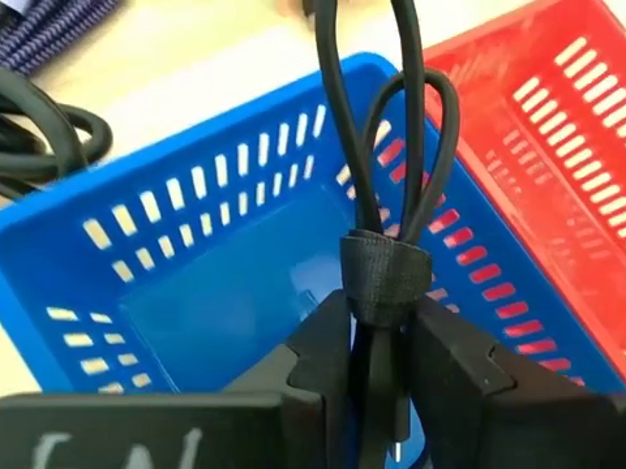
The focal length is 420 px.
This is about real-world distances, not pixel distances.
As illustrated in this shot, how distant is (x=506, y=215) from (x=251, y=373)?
87 mm

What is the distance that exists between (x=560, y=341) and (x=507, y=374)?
75mm

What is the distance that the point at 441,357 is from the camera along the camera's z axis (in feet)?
0.242

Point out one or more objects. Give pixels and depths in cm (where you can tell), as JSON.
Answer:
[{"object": "blue basket", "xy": [201, 279], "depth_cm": 14.7}, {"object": "bundled black cable", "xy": [412, 156]}]

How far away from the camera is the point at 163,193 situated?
110mm

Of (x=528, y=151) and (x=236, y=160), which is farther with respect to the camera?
(x=528, y=151)

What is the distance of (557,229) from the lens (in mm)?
190

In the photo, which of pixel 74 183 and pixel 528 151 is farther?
pixel 528 151

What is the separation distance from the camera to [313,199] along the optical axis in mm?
166

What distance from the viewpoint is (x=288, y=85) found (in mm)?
113

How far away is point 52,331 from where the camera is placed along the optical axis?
8.9cm

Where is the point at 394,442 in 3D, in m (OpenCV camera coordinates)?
(0.017, 0.044, 0.088)

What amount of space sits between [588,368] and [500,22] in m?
0.115

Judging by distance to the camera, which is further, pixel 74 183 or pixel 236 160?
pixel 236 160

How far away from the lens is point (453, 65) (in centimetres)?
14.1

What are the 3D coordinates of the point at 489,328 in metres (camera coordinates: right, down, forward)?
(0.061, 0.033, 0.142)

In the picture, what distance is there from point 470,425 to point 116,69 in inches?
6.64

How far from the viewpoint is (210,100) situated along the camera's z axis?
0.560 feet
